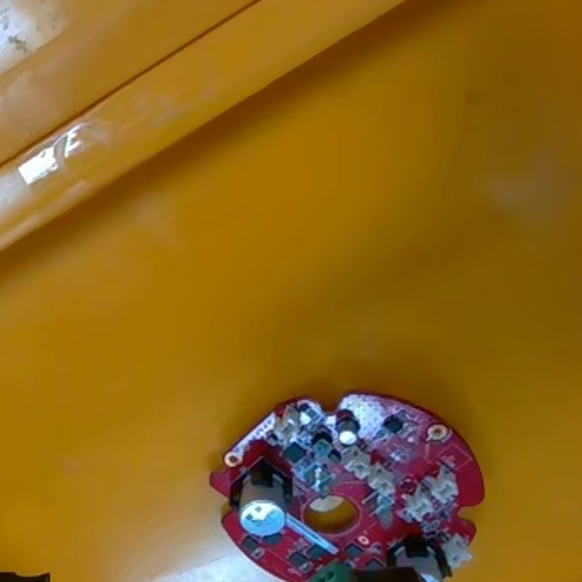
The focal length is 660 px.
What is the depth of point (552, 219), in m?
0.212
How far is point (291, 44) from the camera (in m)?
0.133
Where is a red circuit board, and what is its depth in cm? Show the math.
Position in the image: (392, 472)
Edge pixels: (228, 498), (481, 473)
Apparent size = √((481 − 228)² + (498 − 473)²) = 254 px
Actual size ≈ 8.7 cm
Depth = focal length × actual size ÷ apparent size = 660 × 8.7 ÷ 254 = 22.6 cm
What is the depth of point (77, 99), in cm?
13.7
